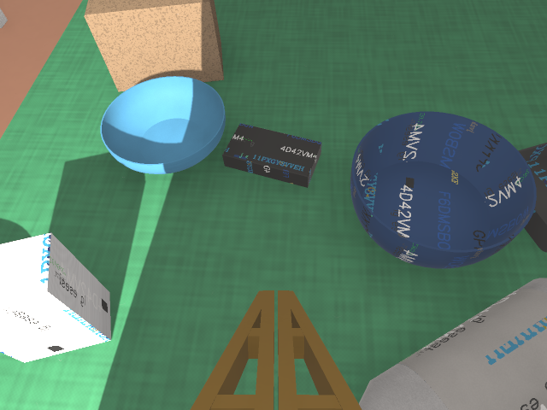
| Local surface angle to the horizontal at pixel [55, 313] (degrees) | 90 |
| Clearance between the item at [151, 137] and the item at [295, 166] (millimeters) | 8 |
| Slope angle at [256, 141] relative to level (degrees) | 0 |
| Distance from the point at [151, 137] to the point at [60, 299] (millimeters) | 209 |
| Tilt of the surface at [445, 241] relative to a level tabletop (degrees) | 0 |
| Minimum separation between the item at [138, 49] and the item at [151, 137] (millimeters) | 30 |
